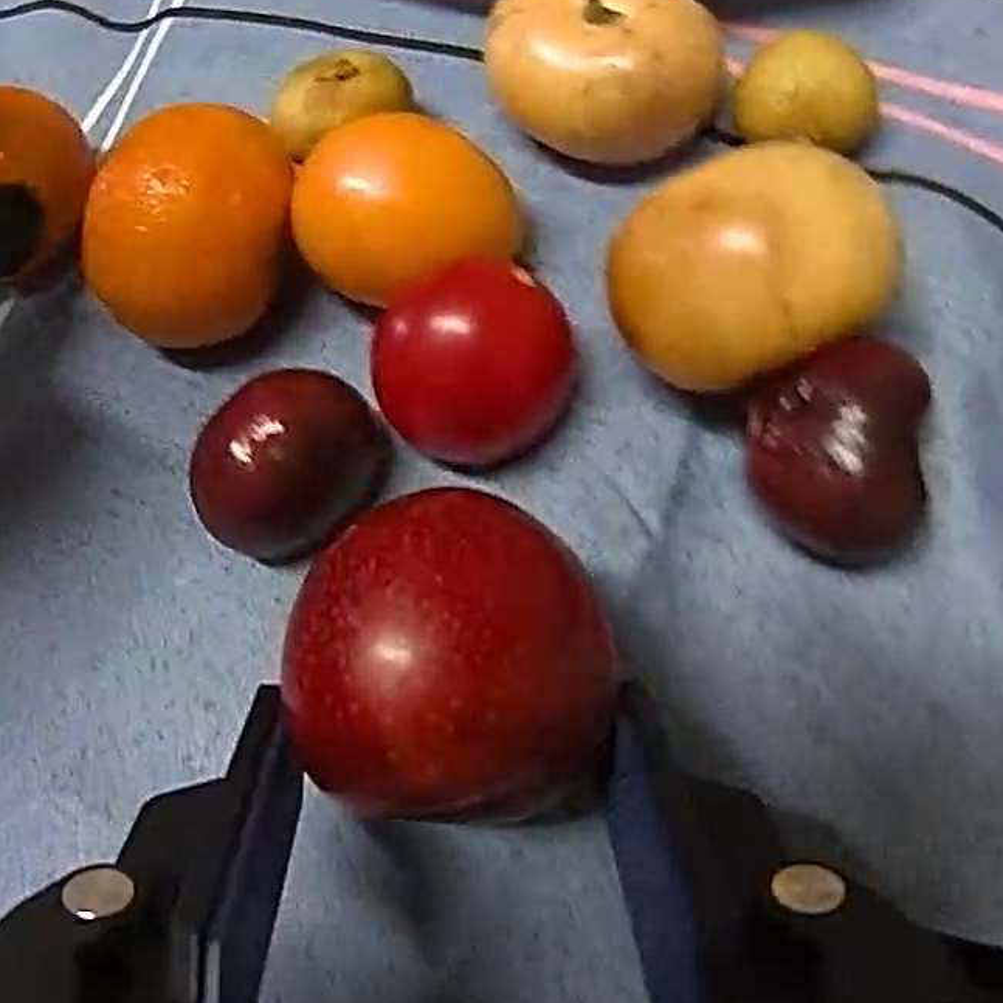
narrower than 60 millimetres, the red apple at [448, 650]?
Answer: yep
Which is the closer of the two, the orange at [189, 196] or the red apple at [448, 650]?
Answer: red apple
